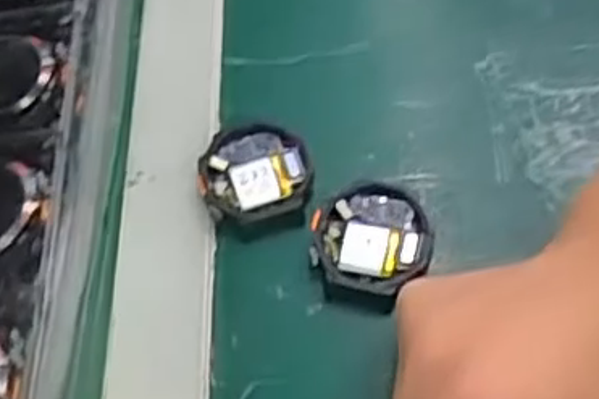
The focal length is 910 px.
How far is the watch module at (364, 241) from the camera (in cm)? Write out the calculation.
Edge pixels: (310, 241), (433, 241)
Real size ≈ 5.1 cm
Size in the image = 433 - 310 = 123 px
Depth = focal length * real size / size in the image = 910 * 5.1 / 123 = 37.7 cm
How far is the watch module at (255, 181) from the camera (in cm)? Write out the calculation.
Edge pixels: (197, 175), (313, 175)
Real size ≈ 5.1 cm
Size in the image = 313 - 197 = 116 px
Depth = focal length * real size / size in the image = 910 * 5.1 / 116 = 40.0 cm
